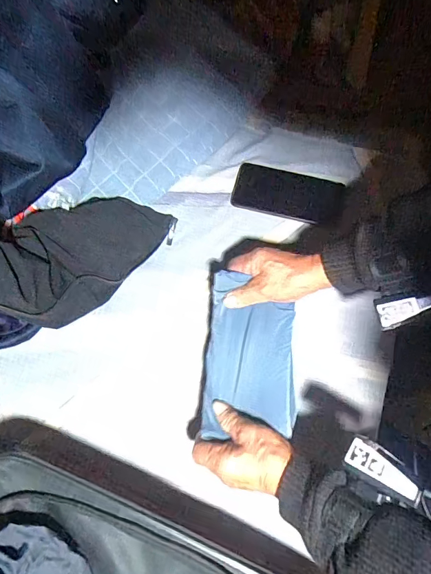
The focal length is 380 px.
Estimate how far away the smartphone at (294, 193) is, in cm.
59.8
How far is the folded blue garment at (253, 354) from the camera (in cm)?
48.5
